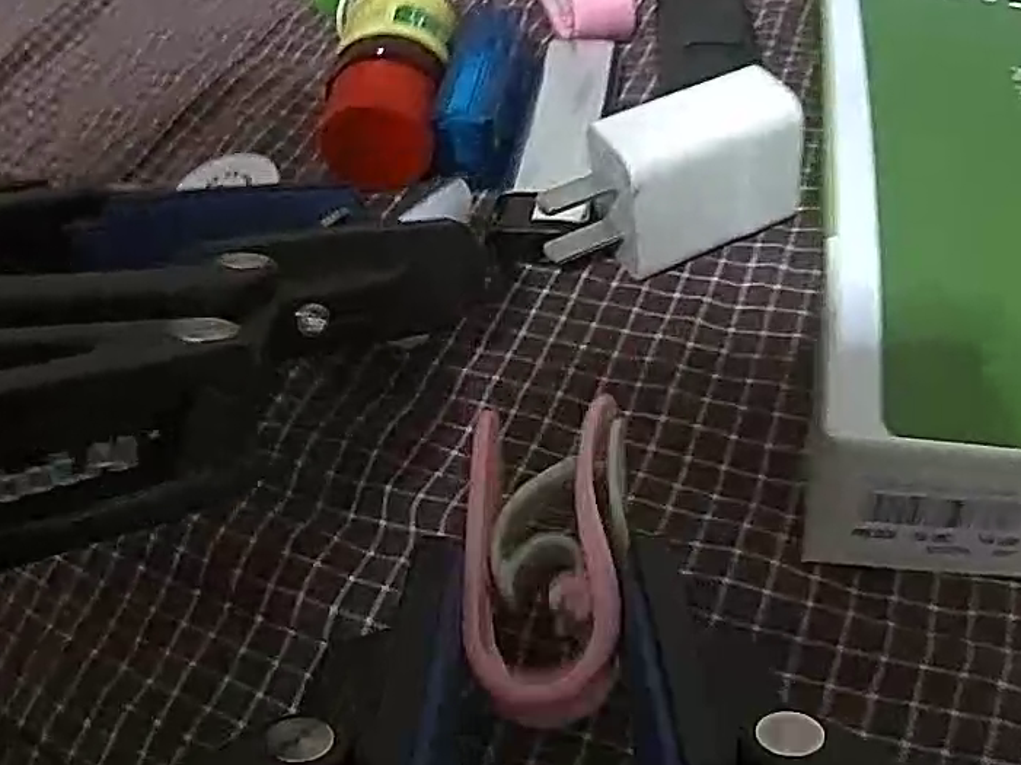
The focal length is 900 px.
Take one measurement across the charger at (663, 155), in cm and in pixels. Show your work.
Real span ≈ 3.2 cm
Endpoints: (645, 103), (699, 252)
Apparent span = √((699 - 645)² + (252 - 103)²) = 158 px
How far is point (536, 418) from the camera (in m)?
0.16
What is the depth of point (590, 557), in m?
0.11
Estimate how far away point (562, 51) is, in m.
0.23
